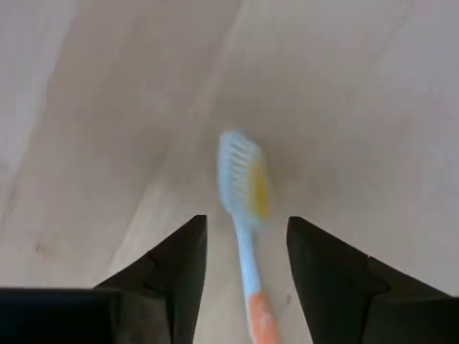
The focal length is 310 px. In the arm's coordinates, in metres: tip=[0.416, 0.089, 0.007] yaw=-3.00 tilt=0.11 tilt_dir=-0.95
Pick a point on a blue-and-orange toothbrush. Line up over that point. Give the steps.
Blue-and-orange toothbrush: pixel (246, 229)
Spot straight below the gripper: (245, 218)
Gap right in the image ≈ 0.000 m
Gap up in the image ≈ -0.005 m
Image right, in the arm's axes = (cos(yaw), sin(yaw)) = (cos(-3.00), sin(-3.00)) = (-0.990, -0.141)
Image up, in the arm's axes = (-sin(yaw), cos(yaw)) = (0.141, -0.990)
Move = gap right · image right + gap up · image up = 0.000 · (-0.990, -0.141) + (-0.005) · (0.141, -0.990) = (-0.001, 0.005) m
New position = tip + move = (0.416, 0.089) + (-0.001, 0.005) = (0.415, 0.094) m
Distance to move = √((-0.001)² + 0.005²) = 0.005 m
Lined up before the move (within 0.02 m)? 0.005 < 0.02, so yes
